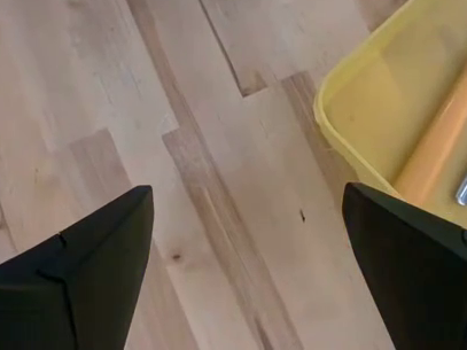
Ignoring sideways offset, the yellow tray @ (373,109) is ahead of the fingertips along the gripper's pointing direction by 0.12 m.
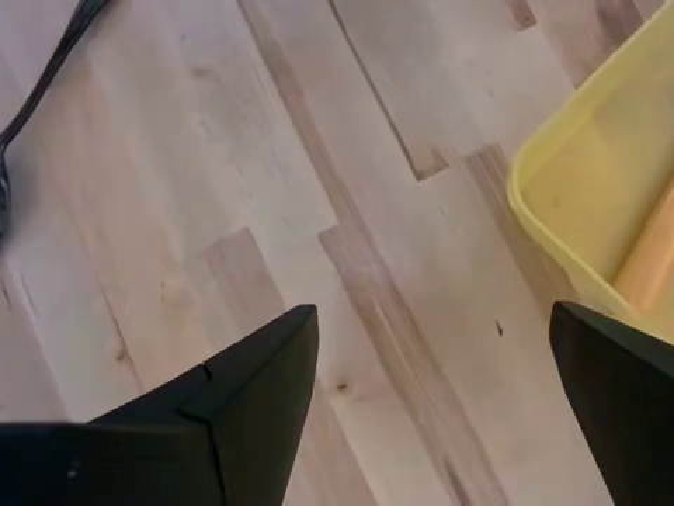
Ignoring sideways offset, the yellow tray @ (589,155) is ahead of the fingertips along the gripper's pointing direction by 0.12 m.
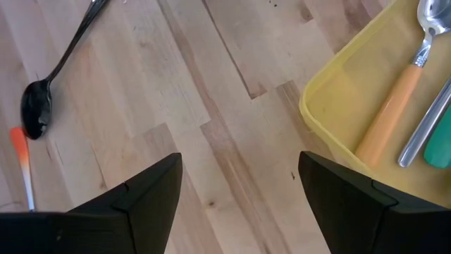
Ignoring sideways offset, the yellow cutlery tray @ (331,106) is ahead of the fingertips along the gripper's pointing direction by 0.11 m.
